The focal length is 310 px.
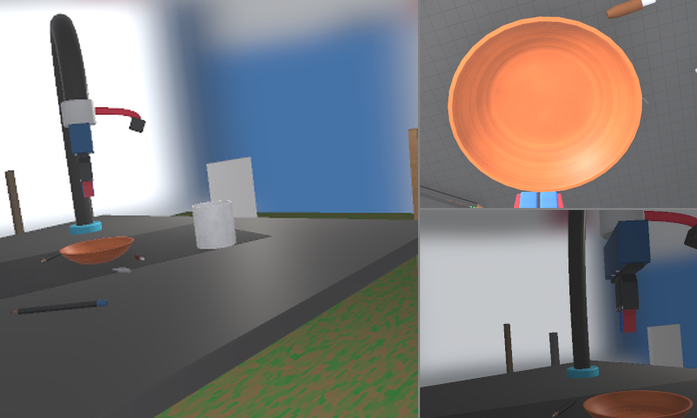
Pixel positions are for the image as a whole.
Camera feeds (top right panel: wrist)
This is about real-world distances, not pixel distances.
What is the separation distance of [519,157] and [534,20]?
122 millimetres

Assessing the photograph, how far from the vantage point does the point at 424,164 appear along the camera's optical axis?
284 millimetres

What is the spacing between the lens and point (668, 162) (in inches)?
11.88

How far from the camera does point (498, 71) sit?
24.5 cm

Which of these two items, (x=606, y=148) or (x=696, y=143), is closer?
(x=606, y=148)

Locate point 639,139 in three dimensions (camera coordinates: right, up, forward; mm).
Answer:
(73, -32, 289)

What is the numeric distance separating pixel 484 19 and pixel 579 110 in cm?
10.7

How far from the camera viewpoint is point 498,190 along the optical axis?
30.2 centimetres

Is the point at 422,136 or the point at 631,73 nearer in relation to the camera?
the point at 631,73

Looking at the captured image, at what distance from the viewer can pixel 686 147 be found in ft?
0.971

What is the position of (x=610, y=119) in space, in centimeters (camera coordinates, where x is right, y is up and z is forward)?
(4.3, -1.3, 26.2)

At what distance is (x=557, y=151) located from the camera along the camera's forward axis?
0.278m

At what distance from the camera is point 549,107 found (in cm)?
26.4

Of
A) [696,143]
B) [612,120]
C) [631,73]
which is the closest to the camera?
[631,73]

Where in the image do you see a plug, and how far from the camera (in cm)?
(627, 8), 23.1 cm

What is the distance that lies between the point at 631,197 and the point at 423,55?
0.768 ft

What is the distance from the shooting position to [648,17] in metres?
0.243

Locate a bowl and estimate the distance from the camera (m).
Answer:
[544, 104], 0.263 m

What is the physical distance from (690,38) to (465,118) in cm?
18.9

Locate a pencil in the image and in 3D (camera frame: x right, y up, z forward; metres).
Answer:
[430,193], at (-0.120, -0.084, 0.288)
